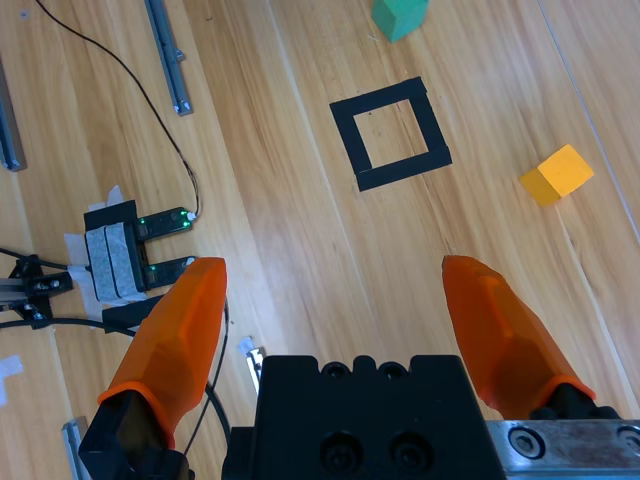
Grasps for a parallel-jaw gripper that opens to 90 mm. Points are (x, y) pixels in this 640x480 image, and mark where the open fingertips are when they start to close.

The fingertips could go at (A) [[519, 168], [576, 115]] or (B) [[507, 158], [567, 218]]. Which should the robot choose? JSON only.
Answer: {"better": "B", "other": "finger_hits_object"}

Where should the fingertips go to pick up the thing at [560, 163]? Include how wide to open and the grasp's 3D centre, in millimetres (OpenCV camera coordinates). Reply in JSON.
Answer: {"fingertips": [[545, 144], [550, 216]], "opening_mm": 75, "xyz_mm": [233, -69, 397]}

